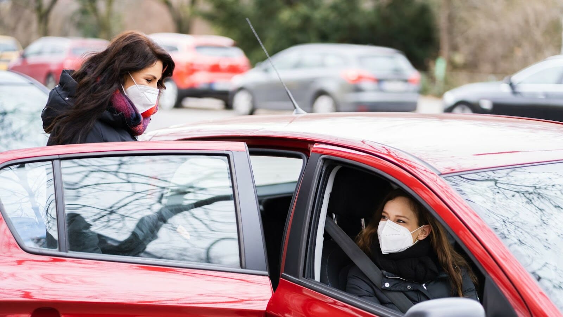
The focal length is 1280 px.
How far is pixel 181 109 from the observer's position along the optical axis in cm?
3459

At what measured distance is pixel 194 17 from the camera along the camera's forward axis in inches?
2525

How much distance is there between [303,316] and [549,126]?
175 cm

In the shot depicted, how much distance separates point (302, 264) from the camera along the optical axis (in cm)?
427

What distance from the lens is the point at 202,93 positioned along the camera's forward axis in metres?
33.9

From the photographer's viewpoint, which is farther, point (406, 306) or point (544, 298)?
point (406, 306)

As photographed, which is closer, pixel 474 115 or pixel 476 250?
pixel 476 250

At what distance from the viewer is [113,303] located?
13.1 ft

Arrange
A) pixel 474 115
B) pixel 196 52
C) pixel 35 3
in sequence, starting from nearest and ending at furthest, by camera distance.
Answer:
pixel 474 115 → pixel 196 52 → pixel 35 3

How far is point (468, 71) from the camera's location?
51.8m

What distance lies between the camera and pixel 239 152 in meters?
4.71

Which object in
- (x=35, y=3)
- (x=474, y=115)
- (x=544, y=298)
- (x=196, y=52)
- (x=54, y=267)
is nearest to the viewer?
(x=544, y=298)

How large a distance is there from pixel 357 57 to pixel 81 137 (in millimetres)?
21908

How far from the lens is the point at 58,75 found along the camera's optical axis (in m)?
40.9

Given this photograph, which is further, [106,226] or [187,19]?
[187,19]

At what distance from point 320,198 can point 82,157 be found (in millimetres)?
880

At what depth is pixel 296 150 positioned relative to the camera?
16.4ft

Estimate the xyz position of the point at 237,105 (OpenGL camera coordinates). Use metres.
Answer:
(-1.09, 1.32, -32.00)

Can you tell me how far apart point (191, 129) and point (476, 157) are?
2609 mm

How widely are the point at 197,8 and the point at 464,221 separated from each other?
57.2 meters

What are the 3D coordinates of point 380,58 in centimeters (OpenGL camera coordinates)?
(214, 215, -2756)

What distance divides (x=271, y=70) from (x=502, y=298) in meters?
27.3

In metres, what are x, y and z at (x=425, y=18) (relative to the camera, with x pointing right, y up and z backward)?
(6.24, 6.03, -55.41)
